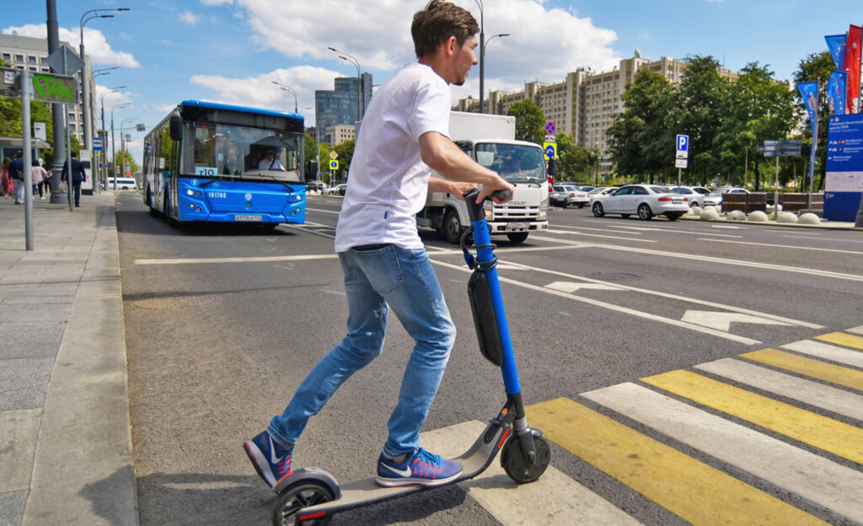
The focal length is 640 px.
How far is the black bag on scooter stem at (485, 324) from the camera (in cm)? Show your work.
Edge pixels: (476, 270), (495, 365)
Physical span ~ 37.7 cm
Span in pixels = sqrt((495 - 476)**2 + (365 - 270)**2) = 97 px
Distance = focal length * physical span / span in pixels = 640 * 37.7 / 97 = 248.7 cm
